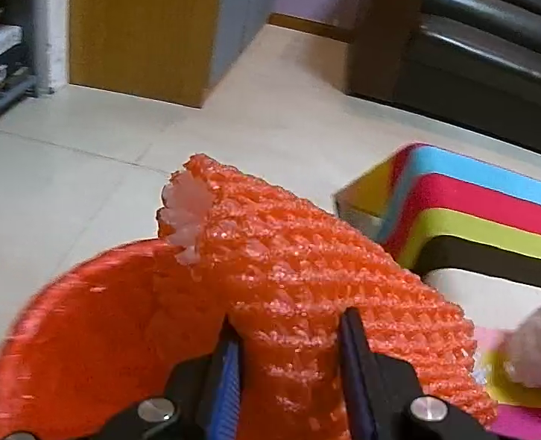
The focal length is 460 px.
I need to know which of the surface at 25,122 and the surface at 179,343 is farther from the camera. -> The more distant is the surface at 25,122.
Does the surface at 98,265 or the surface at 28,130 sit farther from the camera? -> The surface at 28,130 is further away.
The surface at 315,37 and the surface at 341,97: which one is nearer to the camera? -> It's the surface at 341,97.
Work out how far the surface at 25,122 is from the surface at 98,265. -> It comes to 1.128 meters.
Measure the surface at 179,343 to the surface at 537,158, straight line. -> The distance is about 1.957 meters.
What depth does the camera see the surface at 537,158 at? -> Its depth is about 1.682 meters.
